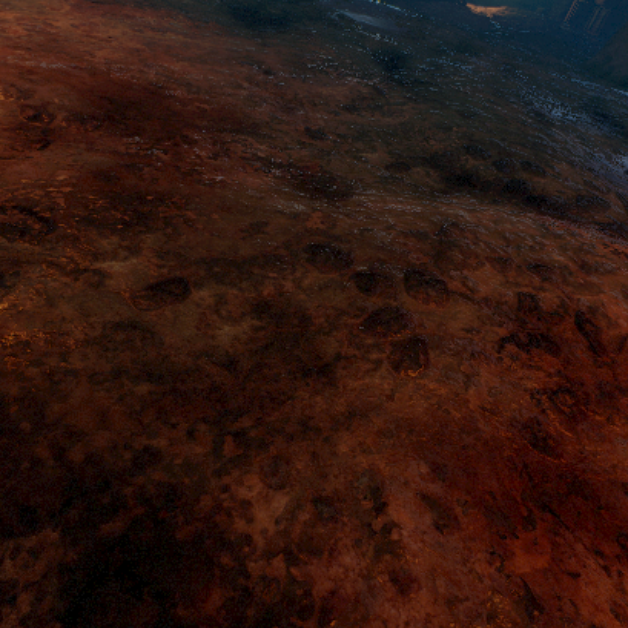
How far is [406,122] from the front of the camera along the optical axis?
4031 millimetres

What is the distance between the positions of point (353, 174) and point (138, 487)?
2477mm

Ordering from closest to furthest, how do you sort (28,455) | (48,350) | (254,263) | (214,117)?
1. (28,455)
2. (48,350)
3. (254,263)
4. (214,117)

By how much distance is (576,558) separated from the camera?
1.38 metres

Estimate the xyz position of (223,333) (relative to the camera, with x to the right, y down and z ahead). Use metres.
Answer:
(-0.32, 0.07, 1.69)

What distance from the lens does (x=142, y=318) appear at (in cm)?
166

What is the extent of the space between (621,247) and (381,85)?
2628mm

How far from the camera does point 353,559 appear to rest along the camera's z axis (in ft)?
3.99

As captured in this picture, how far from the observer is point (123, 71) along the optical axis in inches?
142

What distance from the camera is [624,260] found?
9.08ft

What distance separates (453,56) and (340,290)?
666cm

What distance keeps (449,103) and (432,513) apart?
4.08 meters

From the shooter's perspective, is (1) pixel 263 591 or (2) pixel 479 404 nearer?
(1) pixel 263 591

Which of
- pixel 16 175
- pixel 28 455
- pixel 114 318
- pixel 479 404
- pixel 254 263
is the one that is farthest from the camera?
pixel 16 175

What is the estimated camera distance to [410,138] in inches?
151

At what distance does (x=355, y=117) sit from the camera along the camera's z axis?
13.0 feet

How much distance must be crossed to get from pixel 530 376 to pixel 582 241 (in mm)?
1315

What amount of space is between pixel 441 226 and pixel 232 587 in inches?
79.0

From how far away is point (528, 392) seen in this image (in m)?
1.85

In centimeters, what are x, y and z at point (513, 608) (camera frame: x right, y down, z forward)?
(49, 73, 121)

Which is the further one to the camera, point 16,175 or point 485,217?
point 485,217

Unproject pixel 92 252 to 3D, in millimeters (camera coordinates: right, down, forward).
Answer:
(-847, -231, 1843)

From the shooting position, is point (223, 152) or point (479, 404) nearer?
point (479, 404)
